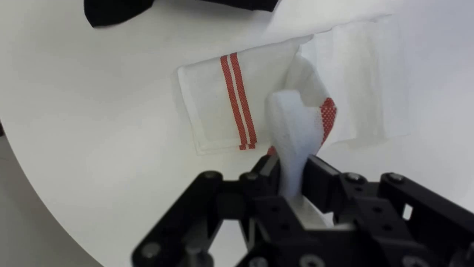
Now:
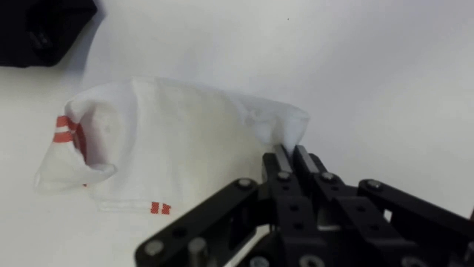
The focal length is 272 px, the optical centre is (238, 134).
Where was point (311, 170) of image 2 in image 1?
on the gripper
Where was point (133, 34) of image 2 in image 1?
out of view
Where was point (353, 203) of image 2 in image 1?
on the gripper
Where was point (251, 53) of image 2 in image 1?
[430, 19]
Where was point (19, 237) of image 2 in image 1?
[175, 167]
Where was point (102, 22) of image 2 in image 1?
out of view
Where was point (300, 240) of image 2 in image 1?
on the gripper
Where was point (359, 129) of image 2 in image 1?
out of view
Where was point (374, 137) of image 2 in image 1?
out of view
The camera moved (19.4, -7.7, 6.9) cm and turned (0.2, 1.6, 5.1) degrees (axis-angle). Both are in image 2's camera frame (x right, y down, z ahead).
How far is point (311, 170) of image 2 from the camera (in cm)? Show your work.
Match in image 1: it moves with the camera, so can't triangulate
Estimated depth ≈ 13.5 cm
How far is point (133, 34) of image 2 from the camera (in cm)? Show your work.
Match in image 1: out of view, so can't triangulate
Estimated depth ≈ 28.3 cm
